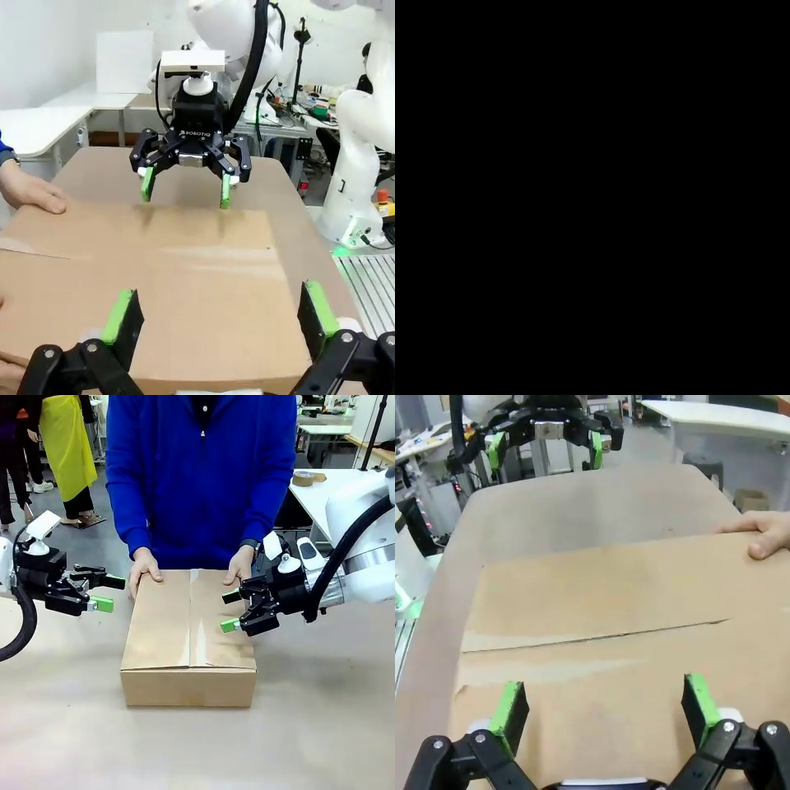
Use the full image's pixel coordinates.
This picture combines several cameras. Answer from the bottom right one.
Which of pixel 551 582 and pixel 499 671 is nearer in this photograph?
pixel 499 671

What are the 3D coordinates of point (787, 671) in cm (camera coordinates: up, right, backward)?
(-5.9, 14.7, -18.5)

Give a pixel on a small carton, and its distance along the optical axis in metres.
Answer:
(751, 499), 1.831 metres

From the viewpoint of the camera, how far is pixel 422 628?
38.7 cm

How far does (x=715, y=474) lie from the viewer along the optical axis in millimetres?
1828

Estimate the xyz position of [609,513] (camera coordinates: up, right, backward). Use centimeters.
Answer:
(15.0, 3.2, -55.7)

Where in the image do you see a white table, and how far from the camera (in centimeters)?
(731, 415), 128.7 centimeters

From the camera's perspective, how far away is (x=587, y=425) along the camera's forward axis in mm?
277

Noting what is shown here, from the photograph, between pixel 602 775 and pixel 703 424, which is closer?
pixel 602 775

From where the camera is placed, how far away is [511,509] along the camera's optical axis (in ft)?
2.002

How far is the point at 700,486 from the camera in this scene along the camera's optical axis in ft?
2.035

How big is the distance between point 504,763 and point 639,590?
0.199 m

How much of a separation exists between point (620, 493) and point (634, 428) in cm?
351.6

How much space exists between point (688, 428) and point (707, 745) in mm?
1430

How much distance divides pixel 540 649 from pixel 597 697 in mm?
59

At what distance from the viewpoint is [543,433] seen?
29.0 centimetres

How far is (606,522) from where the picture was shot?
20.99 inches

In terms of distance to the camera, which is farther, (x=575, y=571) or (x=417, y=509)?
(x=417, y=509)

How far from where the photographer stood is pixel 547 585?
10.82 inches
